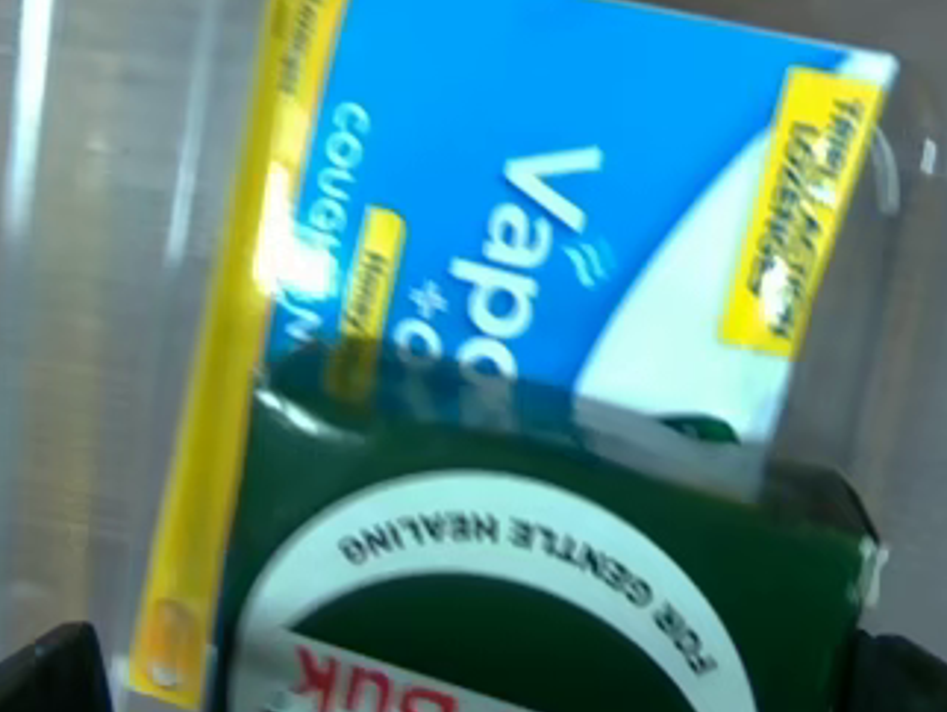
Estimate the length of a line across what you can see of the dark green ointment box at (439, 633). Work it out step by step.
Actual span ~ 6.2 cm
Opposite edges: (221, 611), (836, 673)
Span in the image = sqrt((836 - 221)**2 + (673 - 611)**2) = 618 px
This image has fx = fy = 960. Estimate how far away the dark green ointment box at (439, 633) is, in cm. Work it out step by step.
Distance = focal length * actual span / span in the image = 960 * 6.2 / 618 = 9.6 cm
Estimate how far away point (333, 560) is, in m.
0.098
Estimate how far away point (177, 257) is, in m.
0.214
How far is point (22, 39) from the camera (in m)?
0.213
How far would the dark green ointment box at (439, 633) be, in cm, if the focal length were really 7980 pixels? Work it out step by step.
Distance = focal length * actual span / span in the image = 7980 * 6.2 / 618 = 80.1 cm
